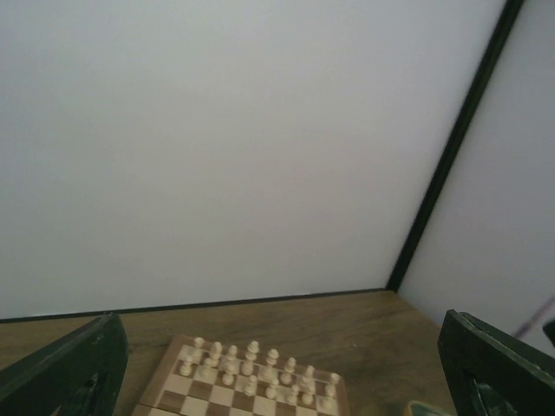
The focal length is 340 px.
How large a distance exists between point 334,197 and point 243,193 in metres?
0.24

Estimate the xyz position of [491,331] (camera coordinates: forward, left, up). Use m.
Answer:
(0.076, -0.048, -0.027)

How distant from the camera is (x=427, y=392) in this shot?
0.63 m

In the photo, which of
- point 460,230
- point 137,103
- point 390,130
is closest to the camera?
point 137,103

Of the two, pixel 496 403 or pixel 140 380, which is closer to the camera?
pixel 496 403

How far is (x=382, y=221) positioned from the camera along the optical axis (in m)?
0.92

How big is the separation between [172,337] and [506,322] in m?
0.74

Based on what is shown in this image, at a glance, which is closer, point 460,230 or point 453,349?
point 453,349

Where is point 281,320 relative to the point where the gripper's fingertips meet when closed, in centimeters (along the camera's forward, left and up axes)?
(62.1, 0.0, -19.6)

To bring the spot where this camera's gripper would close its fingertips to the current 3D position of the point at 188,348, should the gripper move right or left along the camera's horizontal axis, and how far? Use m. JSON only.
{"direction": "left", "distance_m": 0.146}

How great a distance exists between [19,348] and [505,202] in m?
0.99

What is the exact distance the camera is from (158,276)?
25.67 inches

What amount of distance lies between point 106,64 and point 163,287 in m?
0.41

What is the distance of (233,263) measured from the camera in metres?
0.73

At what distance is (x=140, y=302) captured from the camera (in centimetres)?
65.6

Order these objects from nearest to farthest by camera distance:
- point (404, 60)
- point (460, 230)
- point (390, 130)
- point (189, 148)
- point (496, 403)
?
point (496, 403) < point (189, 148) < point (404, 60) < point (390, 130) < point (460, 230)

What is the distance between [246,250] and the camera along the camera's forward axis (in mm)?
733

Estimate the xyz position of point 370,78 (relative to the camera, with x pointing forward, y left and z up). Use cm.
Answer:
(71.4, -18.9, 28.0)

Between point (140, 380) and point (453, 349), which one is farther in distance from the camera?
point (140, 380)

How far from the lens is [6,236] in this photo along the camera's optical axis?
50.2cm

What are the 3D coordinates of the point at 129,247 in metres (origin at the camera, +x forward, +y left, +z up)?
(0.602, 0.269, -0.065)

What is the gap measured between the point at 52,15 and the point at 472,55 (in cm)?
88.2

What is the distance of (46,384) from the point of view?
0.07 metres

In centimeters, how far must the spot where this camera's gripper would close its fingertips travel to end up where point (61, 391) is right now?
5.3

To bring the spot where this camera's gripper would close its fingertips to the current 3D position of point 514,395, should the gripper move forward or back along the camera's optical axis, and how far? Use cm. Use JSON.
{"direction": "back", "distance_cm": 2.9}

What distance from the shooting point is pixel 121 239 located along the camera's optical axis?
0.59 metres
